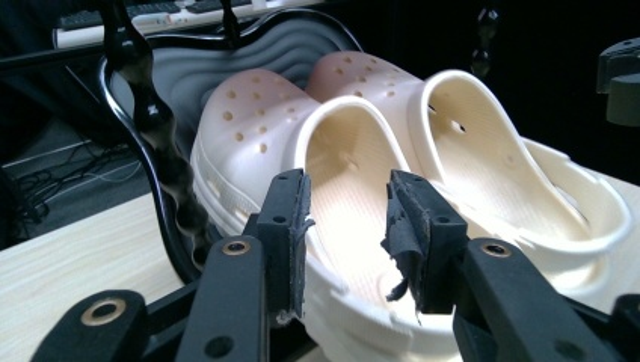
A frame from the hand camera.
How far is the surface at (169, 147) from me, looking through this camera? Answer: Roughly 146 mm.
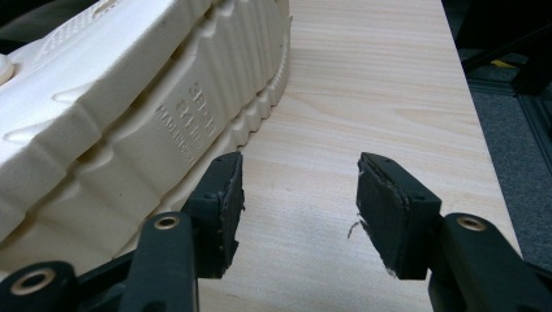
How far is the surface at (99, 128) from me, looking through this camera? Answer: Roughly 94 mm.
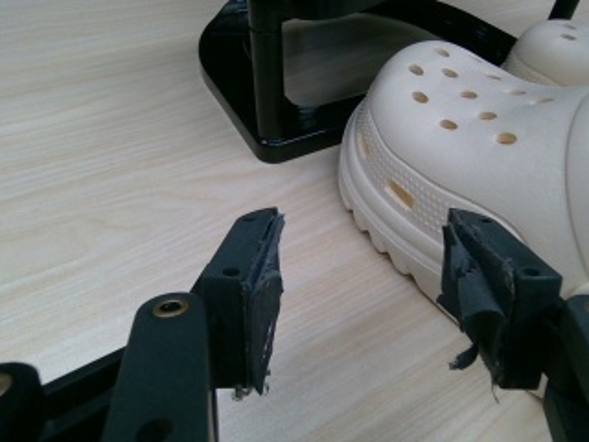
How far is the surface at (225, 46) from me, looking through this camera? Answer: Roughly 321 mm.
